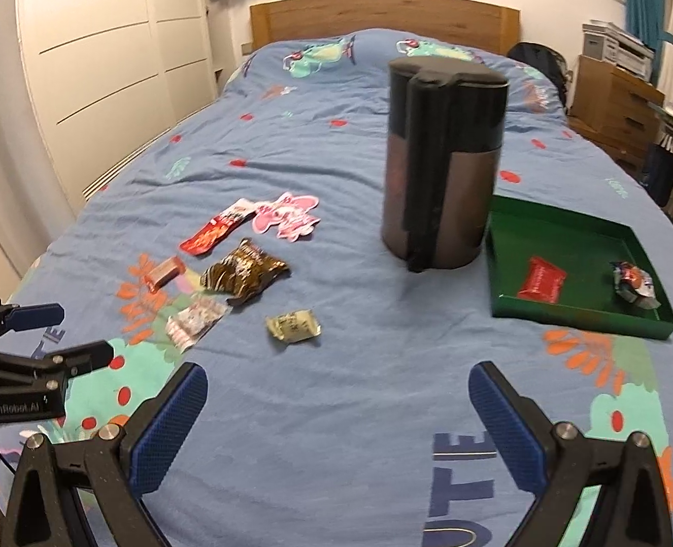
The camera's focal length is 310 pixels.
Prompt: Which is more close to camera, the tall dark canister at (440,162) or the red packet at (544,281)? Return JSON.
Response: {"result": "tall dark canister"}

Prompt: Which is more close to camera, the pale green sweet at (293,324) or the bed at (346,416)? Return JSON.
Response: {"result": "bed"}

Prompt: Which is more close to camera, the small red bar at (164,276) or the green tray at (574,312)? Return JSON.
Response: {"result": "green tray"}

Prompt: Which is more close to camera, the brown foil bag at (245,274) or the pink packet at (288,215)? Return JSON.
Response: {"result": "brown foil bag"}

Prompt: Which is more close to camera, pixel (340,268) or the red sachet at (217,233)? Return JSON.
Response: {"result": "pixel (340,268)"}

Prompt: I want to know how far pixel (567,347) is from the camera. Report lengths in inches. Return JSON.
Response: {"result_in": 10.4}

